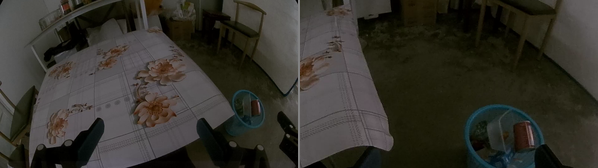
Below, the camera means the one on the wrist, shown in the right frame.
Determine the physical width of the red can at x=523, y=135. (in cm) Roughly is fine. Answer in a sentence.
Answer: Measured across, the red can at x=523, y=135 comes to 5 centimetres.
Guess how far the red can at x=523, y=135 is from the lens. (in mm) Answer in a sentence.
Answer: From where the picture was taken, the red can at x=523, y=135 is about 506 millimetres away.
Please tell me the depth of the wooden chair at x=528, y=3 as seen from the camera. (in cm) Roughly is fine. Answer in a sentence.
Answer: From where the picture was taken, the wooden chair at x=528, y=3 is about 94 centimetres away.
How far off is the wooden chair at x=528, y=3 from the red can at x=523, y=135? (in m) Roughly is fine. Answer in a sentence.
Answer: The straight-line distance between the red can at x=523, y=135 and the wooden chair at x=528, y=3 is 0.80 metres.
